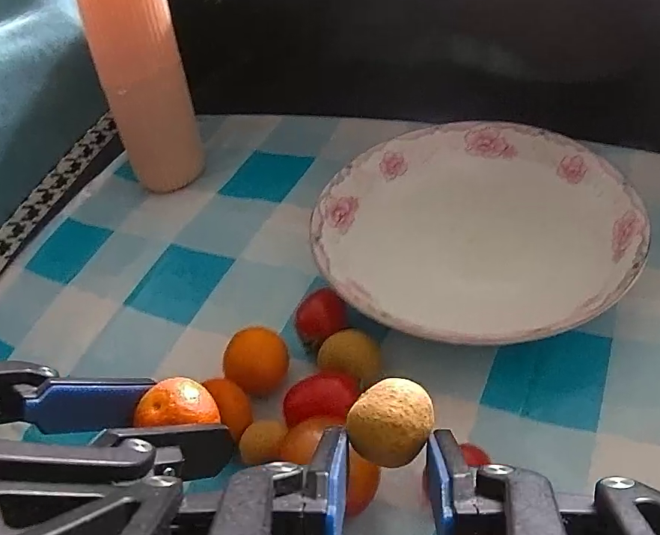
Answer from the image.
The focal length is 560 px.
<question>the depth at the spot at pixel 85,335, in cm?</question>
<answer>31.8cm.</answer>
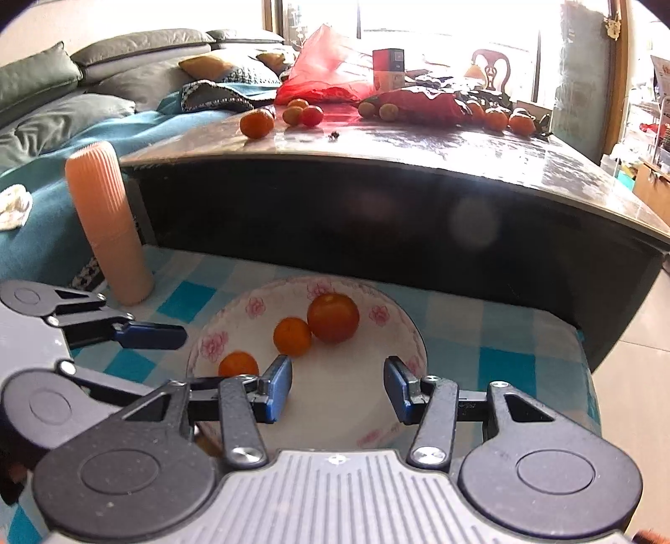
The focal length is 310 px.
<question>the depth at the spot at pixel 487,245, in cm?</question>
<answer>24.8cm.</answer>
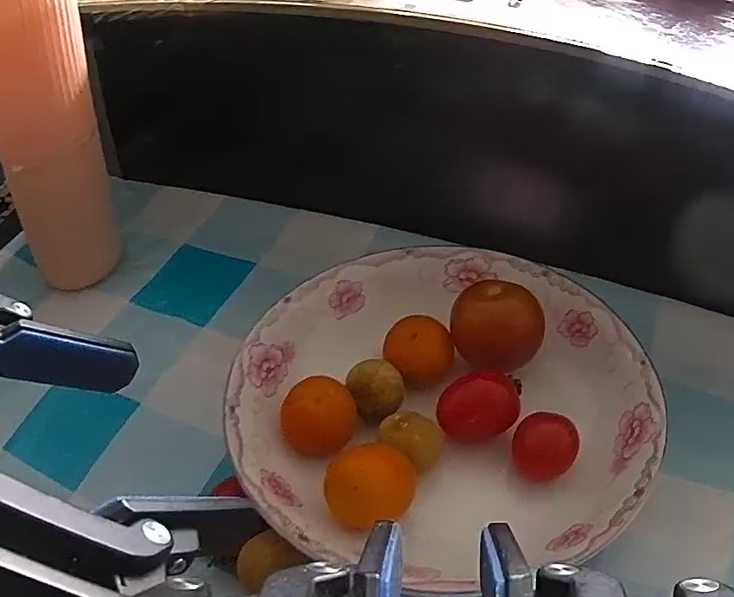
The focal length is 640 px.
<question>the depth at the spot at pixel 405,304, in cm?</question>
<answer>32.0cm.</answer>
